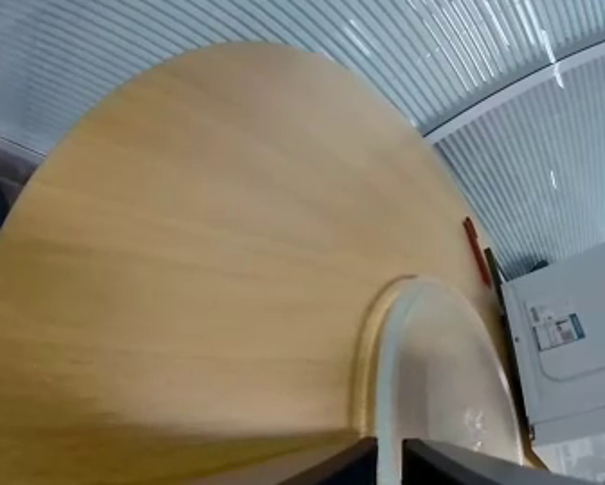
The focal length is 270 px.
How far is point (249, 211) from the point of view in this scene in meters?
0.12

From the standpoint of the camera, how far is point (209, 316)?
89mm

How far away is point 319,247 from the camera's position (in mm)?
142

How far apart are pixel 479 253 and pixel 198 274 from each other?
470 mm

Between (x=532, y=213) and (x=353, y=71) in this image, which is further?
(x=532, y=213)

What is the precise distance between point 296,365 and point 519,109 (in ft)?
2.57

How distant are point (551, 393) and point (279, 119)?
38.9 centimetres

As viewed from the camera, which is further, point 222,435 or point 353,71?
point 353,71

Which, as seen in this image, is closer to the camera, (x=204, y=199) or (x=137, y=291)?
(x=137, y=291)

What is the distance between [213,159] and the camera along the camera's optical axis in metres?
0.12

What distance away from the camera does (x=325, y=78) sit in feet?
0.92

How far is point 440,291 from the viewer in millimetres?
189

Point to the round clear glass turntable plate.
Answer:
[442, 365]

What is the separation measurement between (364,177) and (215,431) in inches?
8.03

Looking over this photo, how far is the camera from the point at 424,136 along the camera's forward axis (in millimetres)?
642

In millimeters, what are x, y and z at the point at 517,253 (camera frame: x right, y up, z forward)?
(910, -2, 942)

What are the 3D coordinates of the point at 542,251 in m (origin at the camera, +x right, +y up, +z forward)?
(1.032, 0.017, 0.903)

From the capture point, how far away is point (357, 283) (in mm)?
148
